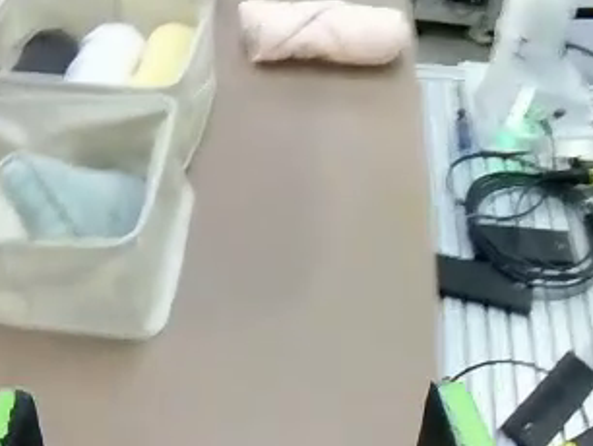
**how far away is pixel [510, 402] from pixel [580, 402]
Measure in cm.**
about 8.8 cm

**I'd like the distance from the camera to the worktop at [258, 324]. Measure in cm.**
about 68.7 cm

**Estimate the camera's range to pixel [510, 402]. Measure in cm.**
about 80.8 cm

